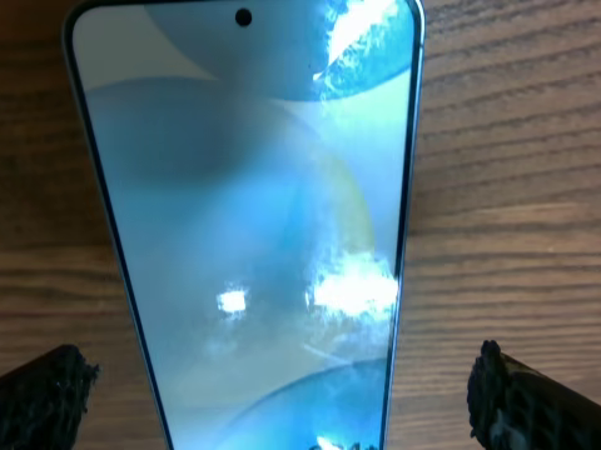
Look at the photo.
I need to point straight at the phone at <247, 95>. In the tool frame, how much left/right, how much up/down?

To center the phone at <247, 95> on the tool axis, the gripper moves 0.7 cm to the left and 5.9 cm up.

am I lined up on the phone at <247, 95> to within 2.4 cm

No

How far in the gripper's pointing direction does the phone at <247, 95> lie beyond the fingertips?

Measured along the approach axis, the fingertips are short of the phone at <247, 95> by 1.9 cm.

